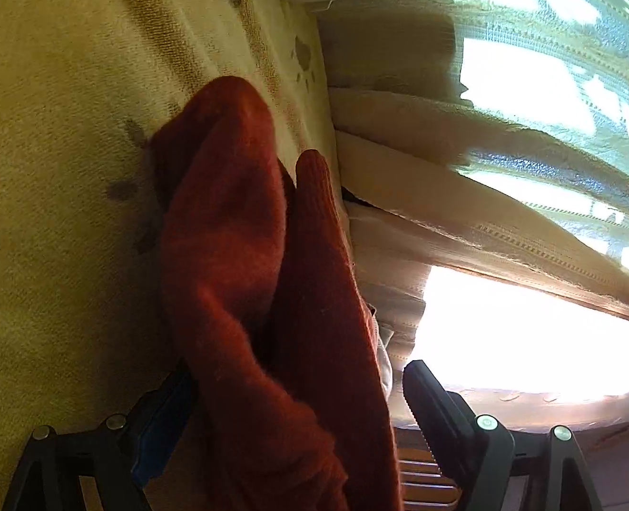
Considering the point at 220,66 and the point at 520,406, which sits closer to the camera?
the point at 220,66

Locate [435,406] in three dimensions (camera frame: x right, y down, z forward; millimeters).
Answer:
(40, 47, 79)

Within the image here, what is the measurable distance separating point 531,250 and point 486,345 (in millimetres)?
404

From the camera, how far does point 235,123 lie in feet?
0.269

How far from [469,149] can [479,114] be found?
0.152 feet

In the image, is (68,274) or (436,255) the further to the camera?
(436,255)

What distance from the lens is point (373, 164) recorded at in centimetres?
35.6

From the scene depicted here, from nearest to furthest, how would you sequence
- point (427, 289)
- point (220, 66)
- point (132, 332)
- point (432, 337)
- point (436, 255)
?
point (132, 332) < point (220, 66) < point (436, 255) < point (427, 289) < point (432, 337)

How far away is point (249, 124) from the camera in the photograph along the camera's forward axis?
8.5 cm

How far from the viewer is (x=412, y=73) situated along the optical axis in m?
0.278

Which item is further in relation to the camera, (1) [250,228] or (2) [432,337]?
(2) [432,337]

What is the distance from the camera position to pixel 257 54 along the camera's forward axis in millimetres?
160

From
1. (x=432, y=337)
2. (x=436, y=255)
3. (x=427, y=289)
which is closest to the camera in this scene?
(x=436, y=255)

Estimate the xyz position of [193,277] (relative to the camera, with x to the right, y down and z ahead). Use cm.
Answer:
(-3.2, 0.6, 7.3)

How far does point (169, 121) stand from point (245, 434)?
0.380 ft

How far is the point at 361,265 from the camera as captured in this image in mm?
531

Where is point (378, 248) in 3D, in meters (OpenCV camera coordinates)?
(0.107, -0.013, 0.483)

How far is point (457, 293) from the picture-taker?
0.506 metres

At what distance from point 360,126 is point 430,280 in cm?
30.7

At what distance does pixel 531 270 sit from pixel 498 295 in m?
0.109

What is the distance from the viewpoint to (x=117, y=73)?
0.073m

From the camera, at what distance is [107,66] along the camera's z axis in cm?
6.7

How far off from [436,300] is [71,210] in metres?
0.587
